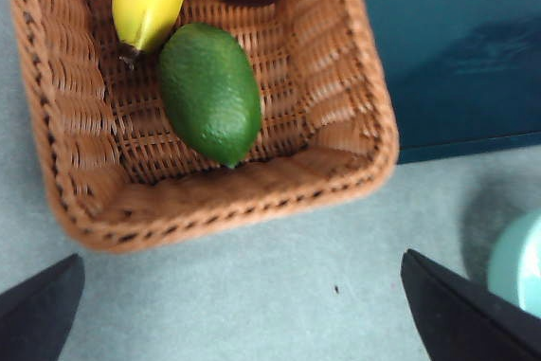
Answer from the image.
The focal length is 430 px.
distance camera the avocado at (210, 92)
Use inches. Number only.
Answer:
9.5
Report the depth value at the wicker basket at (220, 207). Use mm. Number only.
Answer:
228
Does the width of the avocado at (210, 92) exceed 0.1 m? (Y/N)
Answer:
N
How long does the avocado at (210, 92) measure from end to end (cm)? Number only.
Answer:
8.8
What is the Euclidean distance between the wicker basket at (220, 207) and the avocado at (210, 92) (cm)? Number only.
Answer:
6.5
